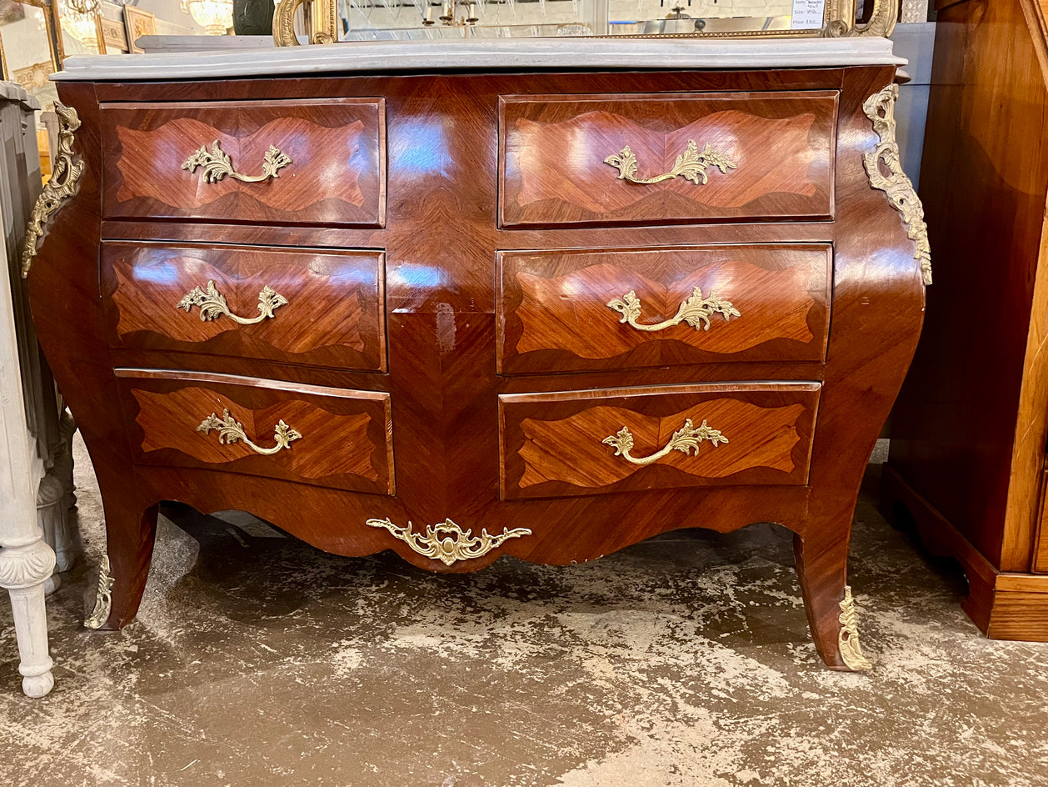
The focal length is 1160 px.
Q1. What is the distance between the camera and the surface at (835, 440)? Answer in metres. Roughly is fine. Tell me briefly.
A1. The depth is 1.7 metres.

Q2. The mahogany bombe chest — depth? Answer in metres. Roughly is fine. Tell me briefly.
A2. Somewhere near 1.6 metres.

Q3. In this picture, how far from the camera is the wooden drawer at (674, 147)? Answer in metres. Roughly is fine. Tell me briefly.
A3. 1.6 metres or so.

